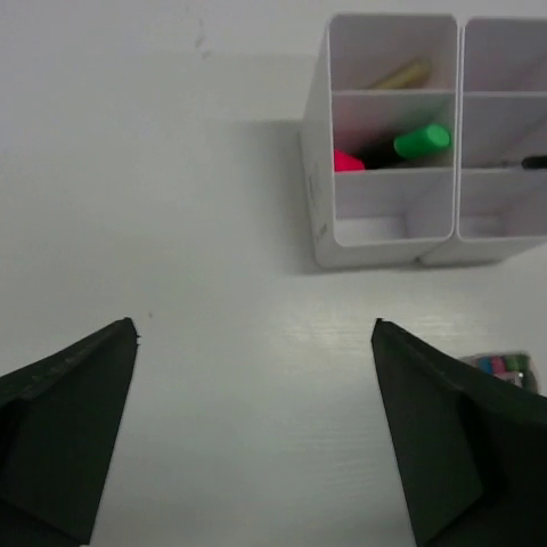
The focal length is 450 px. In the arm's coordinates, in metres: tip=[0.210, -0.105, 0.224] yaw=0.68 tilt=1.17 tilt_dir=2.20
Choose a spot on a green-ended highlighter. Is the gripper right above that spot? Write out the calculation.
Green-ended highlighter: at (432, 139)
Spot straight below the gripper: (228, 376)
Gap right in the picture ≈ 0.136 m
Gap up in the picture ≈ 0.157 m
Picture right, in the arm's axes = (cos(yaw), sin(yaw)) = (cos(0.68), sin(0.68)) = (0.778, 0.629)
Picture up, in the arm's axes = (-sin(yaw), cos(yaw)) = (-0.629, 0.778)
Move = gap right × picture right + gap up × picture up = 0.136 × (0.778, 0.629) + 0.157 × (-0.629, 0.778) = (0.007, 0.208) m
Goal = tip + move = (0.210, -0.105) + (0.007, 0.208) = (0.217, 0.103) m
Length of the move = √(0.007² + 0.208²) = 0.208 m
Lined up (within 0.02 m)? 0.208 ≥ 0.02, so no
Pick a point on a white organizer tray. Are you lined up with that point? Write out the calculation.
White organizer tray: at (401, 210)
Spot straight below the gripper: (228, 376)
Gap right in the picture ≈ 0.148 m
Gap up in the picture ≈ 0.141 m
Picture right, in the arm's axes = (cos(yaw), sin(yaw)) = (cos(0.68), sin(0.68)) = (0.778, 0.629)
Picture up, in the arm's axes = (-sin(yaw), cos(yaw)) = (-0.629, 0.778)
Move = gap right × picture right + gap up × picture up = 0.148 × (0.778, 0.629) + 0.141 × (-0.629, 0.778) = (0.026, 0.203) m
Goal = tip + move = (0.210, -0.105) + (0.026, 0.203) = (0.236, 0.098) m
Length of the move = √(0.026² + 0.203²) = 0.205 m
Lined up (within 0.02 m)? 0.205 ≥ 0.02, so no
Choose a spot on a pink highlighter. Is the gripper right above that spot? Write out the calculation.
Pink highlighter: at (345, 162)
Spot straight below the gripper: (228, 376)
Gap right in the picture ≈ 0.081 m
Gap up in the picture ≈ 0.152 m
Picture right, in the arm's axes = (cos(yaw), sin(yaw)) = (cos(0.68), sin(0.68)) = (0.778, 0.629)
Picture up, in the arm's axes = (-sin(yaw), cos(yaw)) = (-0.629, 0.778)
Move = gap right × picture right + gap up × picture up = 0.081 × (0.778, 0.629) + 0.152 × (-0.629, 0.778) = (-0.033, 0.169) m
Goal = tip + move = (0.210, -0.105) + (-0.033, 0.169) = (0.177, 0.064) m
Length of the move = √((-0.033)² + 0.169²) = 0.172 m
Lined up (within 0.02 m)? 0.172 ≥ 0.02, so no
